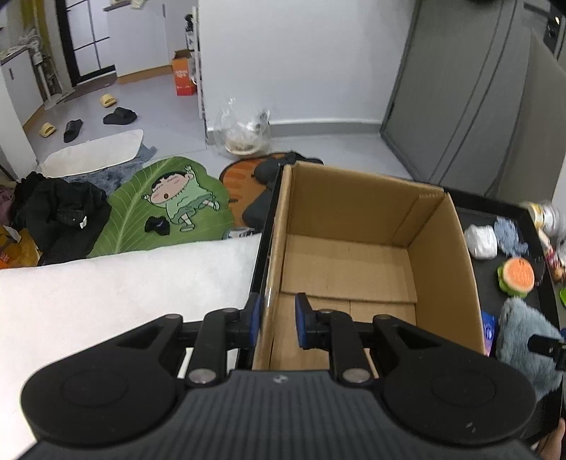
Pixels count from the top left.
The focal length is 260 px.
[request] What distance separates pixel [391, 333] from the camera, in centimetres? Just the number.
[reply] 8.3
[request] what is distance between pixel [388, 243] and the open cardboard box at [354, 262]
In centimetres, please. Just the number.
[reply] 4.7
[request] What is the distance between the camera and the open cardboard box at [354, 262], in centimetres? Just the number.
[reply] 25.8
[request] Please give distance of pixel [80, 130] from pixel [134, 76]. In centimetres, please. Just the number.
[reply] 76.3
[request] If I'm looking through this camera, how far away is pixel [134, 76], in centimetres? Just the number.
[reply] 162.6
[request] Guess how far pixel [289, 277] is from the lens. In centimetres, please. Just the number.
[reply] 24.5
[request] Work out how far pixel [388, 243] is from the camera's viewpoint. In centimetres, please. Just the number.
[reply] 26.8
